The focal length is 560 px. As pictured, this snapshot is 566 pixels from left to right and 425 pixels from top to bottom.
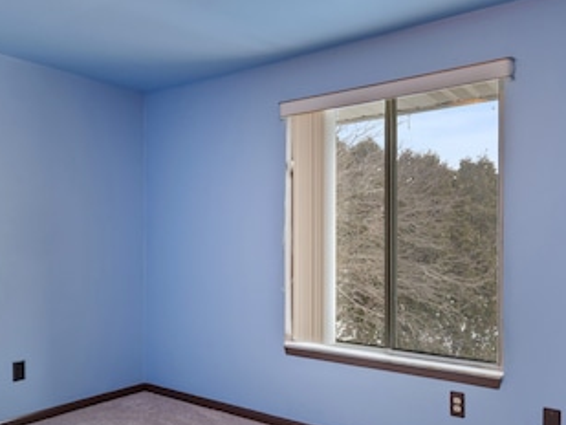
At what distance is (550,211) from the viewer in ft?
8.66

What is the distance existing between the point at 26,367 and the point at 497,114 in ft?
9.91

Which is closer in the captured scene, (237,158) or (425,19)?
(425,19)

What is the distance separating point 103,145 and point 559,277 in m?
2.86

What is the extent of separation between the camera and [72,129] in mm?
3636

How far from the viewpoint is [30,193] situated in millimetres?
3366

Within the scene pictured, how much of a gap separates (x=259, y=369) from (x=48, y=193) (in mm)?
1743

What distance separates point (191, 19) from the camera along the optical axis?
8.94ft

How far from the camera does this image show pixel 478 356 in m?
3.04

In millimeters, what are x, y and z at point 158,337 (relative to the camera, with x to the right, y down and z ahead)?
(-926, 925, 4048)

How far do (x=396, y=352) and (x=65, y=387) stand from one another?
2.10m

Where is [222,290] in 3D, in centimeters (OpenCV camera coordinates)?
(-41, 52, 372)

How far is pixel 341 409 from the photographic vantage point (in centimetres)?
316

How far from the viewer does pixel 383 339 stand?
3.36 m

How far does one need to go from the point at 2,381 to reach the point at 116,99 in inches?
80.6

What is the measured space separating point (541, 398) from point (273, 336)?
1.47 m

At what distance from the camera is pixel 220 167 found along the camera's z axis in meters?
3.75

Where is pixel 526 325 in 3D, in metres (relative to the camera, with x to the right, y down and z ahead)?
(1.08, 0.51, 2.66)

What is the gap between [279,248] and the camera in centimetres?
348

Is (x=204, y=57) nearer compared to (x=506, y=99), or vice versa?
(x=506, y=99)

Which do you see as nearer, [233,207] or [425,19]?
[425,19]
